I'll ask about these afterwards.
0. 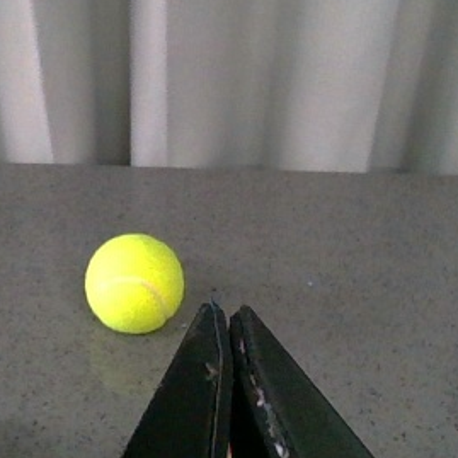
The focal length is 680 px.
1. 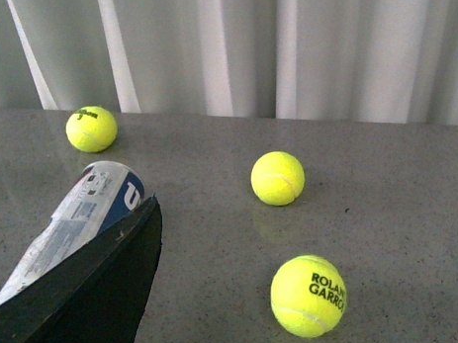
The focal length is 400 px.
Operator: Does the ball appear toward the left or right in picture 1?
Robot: right
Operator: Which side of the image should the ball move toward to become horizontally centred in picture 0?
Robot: right
